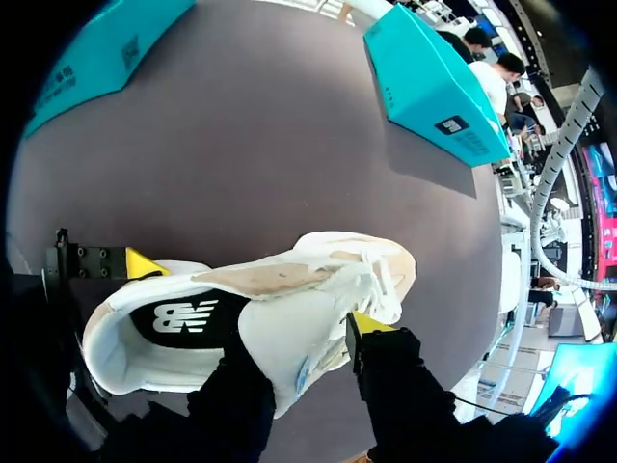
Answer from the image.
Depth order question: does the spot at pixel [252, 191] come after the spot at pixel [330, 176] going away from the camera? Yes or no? no
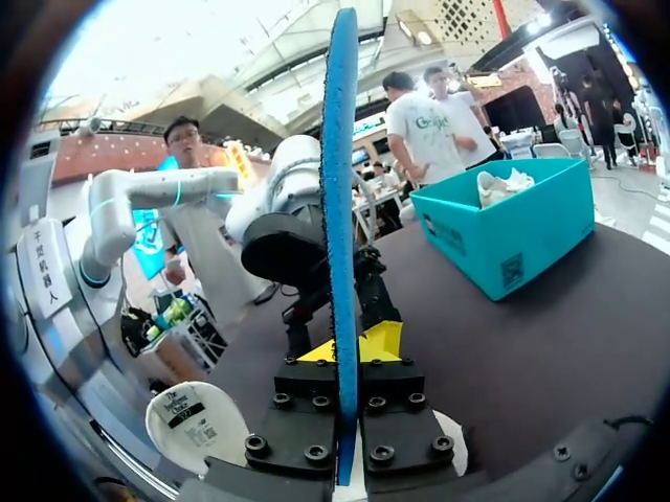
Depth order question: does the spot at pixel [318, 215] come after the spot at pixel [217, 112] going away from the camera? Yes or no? no
